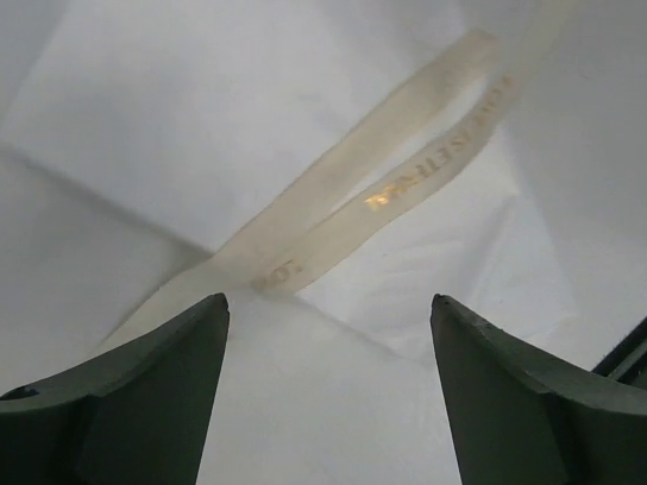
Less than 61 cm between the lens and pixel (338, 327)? yes
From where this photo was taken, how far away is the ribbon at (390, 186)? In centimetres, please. 30.1 cm
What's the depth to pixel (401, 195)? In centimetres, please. 30.5 cm
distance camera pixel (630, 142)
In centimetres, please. 35.5 cm
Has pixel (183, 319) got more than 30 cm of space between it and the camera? no
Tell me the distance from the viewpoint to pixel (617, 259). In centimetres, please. 36.8 cm
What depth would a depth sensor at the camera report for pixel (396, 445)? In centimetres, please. 34.2 cm
